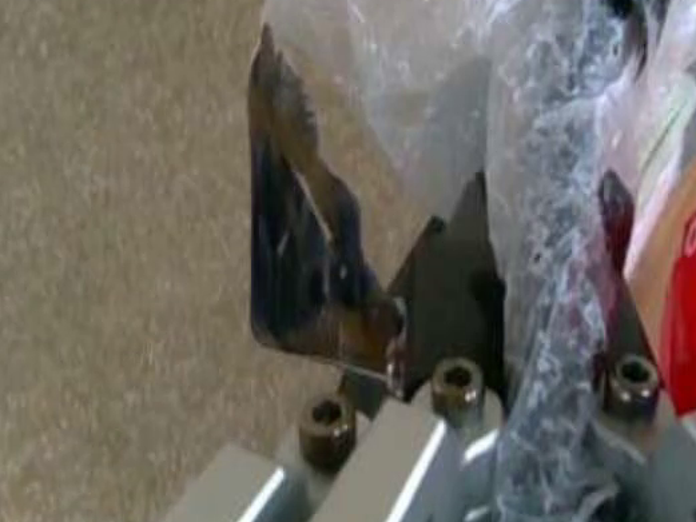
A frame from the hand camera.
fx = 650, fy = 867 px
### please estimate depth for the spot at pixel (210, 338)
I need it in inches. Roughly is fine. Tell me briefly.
The depth of the spot at pixel (210, 338) is 16in.

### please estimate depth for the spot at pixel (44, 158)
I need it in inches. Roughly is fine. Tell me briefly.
The depth of the spot at pixel (44, 158) is 18in.

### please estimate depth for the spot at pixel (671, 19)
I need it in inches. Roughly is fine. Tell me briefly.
The depth of the spot at pixel (671, 19) is 4in.

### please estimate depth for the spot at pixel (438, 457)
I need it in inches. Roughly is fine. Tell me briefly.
The depth of the spot at pixel (438, 457) is 3in.

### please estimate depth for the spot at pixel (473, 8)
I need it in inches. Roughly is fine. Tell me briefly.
The depth of the spot at pixel (473, 8) is 5in.

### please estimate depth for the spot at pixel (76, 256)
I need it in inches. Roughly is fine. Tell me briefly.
The depth of the spot at pixel (76, 256) is 17in.

